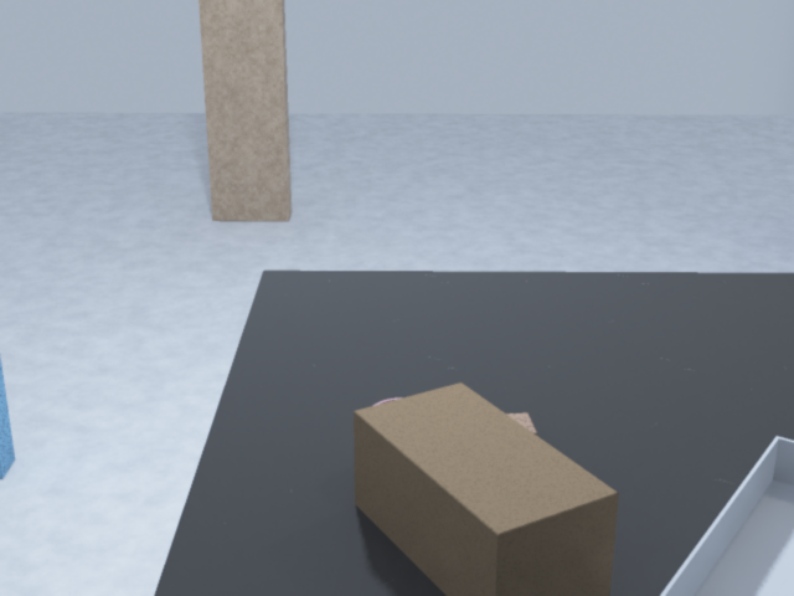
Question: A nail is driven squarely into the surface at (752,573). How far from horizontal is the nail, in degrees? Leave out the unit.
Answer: 90

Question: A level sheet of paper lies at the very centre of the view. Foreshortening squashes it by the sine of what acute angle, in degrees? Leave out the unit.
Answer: 22

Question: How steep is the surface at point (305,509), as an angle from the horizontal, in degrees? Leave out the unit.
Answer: 0

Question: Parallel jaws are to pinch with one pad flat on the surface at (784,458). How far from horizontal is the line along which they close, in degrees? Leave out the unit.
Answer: 0

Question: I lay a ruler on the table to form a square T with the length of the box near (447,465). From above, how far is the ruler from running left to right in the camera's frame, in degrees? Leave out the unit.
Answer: 30

